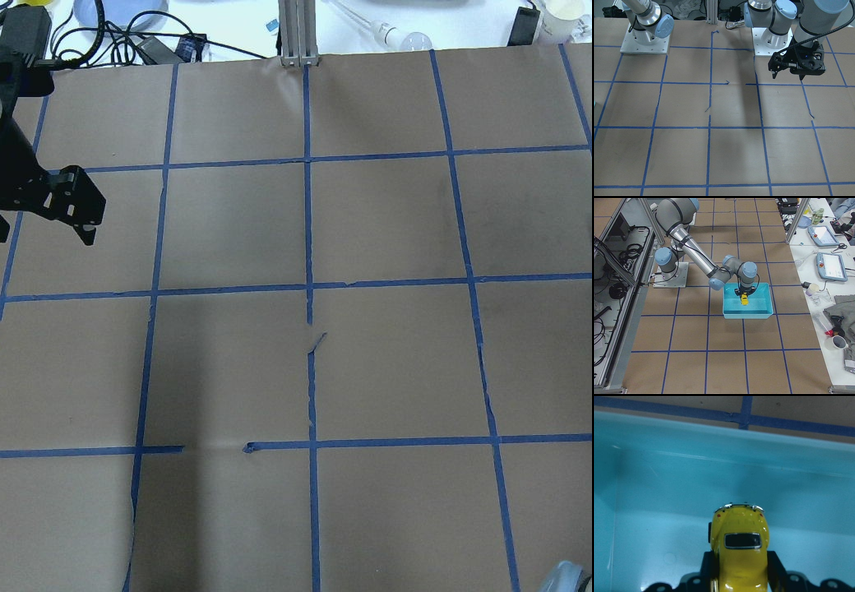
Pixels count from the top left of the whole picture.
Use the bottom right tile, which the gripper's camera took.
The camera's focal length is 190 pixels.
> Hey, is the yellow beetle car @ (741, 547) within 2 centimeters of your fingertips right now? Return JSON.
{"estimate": false}
